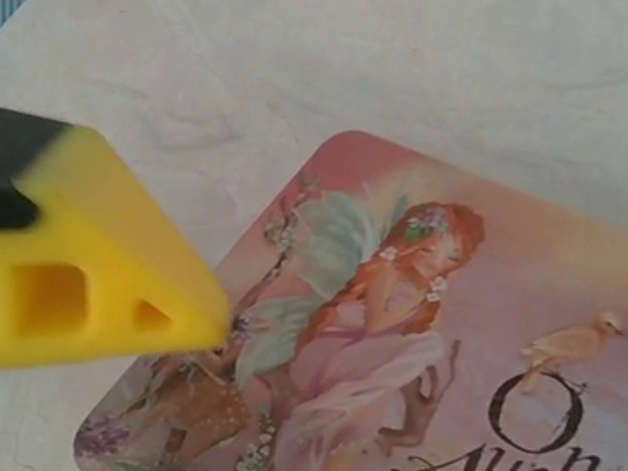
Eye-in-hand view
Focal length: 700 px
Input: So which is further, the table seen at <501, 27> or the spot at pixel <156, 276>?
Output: The table seen at <501, 27>, it's more distant.
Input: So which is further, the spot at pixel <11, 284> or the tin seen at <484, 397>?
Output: The tin seen at <484, 397>, it's more distant.
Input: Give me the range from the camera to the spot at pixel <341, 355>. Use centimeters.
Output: Close to 24.4 centimeters.
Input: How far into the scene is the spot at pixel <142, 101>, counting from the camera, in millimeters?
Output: It's roughly 502 millimeters from the lens.
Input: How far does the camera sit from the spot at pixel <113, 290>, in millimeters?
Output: It's 89 millimeters away.
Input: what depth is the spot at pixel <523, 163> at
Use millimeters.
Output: Maybe 373 millimeters.
